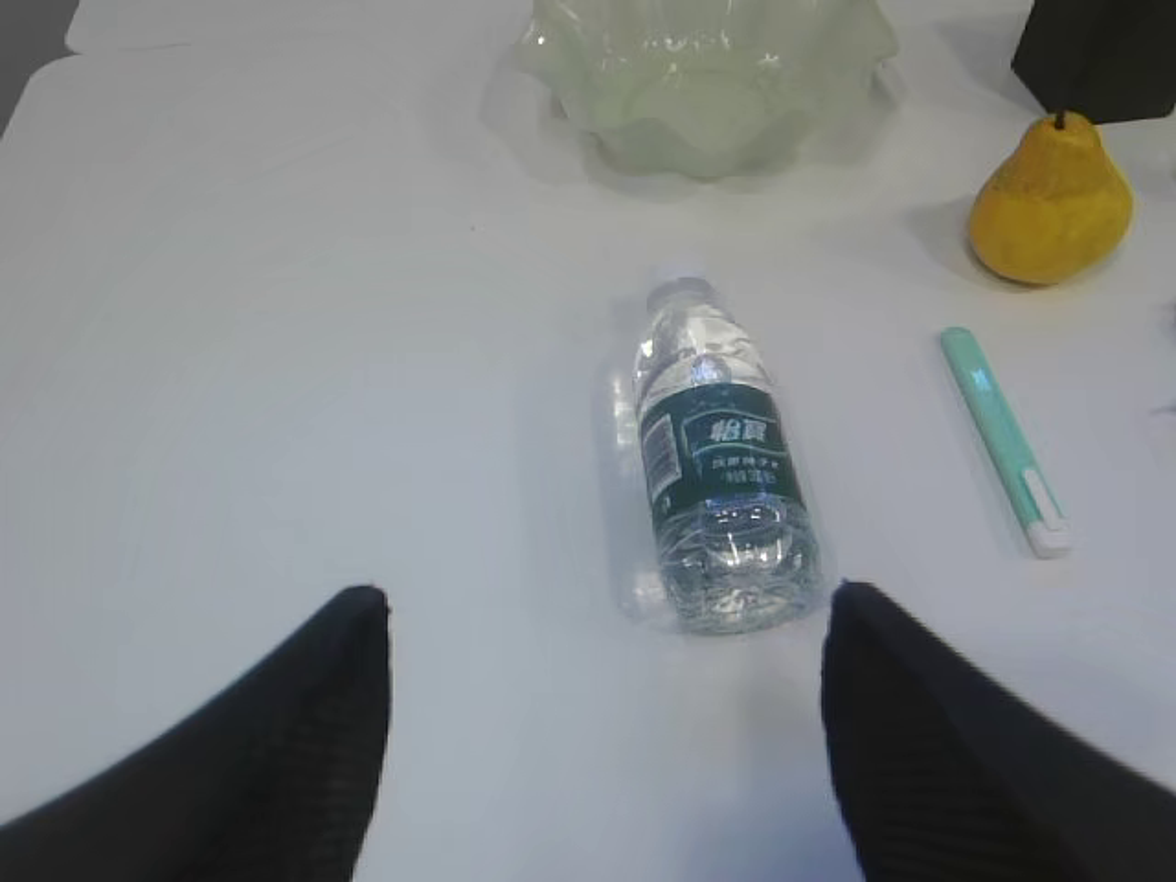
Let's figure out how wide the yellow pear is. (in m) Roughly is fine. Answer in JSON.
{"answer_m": 0.07}
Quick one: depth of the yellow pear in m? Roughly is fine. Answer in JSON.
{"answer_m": 0.43}
